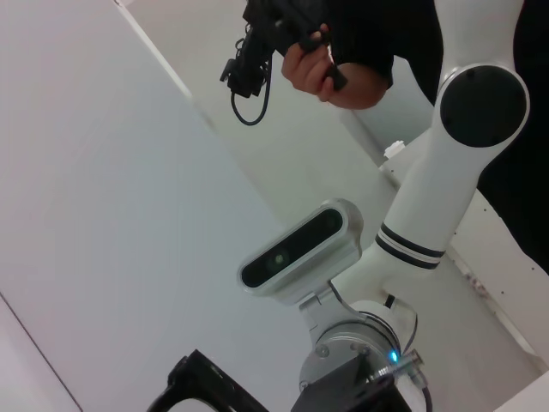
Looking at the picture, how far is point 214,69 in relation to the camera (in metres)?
1.874

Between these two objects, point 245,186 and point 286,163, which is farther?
point 286,163

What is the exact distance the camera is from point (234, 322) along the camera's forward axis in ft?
2.352

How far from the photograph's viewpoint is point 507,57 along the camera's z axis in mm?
351

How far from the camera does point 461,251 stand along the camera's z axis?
1.868 metres

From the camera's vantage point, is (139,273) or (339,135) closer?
(139,273)

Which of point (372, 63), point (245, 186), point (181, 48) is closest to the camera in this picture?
point (245, 186)

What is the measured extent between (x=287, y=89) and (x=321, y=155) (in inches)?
10.70

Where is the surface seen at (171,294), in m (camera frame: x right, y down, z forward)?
(-0.135, 0.119, 0.720)

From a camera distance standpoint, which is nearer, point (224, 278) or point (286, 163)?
point (224, 278)

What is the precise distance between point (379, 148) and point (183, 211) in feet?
9.645

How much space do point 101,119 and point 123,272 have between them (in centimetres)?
21.4

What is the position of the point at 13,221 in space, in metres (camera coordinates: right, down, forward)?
(-0.356, 0.018, 0.734)

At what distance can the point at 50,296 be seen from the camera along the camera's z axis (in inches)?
28.70

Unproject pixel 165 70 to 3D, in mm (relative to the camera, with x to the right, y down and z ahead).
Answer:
(-143, -192, 730)

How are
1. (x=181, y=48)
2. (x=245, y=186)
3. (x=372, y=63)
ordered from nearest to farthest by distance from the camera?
1. (x=245, y=186)
2. (x=372, y=63)
3. (x=181, y=48)

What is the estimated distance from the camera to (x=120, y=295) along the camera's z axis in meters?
0.723

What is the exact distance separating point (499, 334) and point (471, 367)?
6.63 inches

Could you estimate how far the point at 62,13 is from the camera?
73.8 centimetres

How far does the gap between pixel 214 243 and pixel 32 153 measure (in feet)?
0.931

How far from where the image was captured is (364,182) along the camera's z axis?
190.3 centimetres

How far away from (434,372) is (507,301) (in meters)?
0.359

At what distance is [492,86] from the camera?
34.2 centimetres
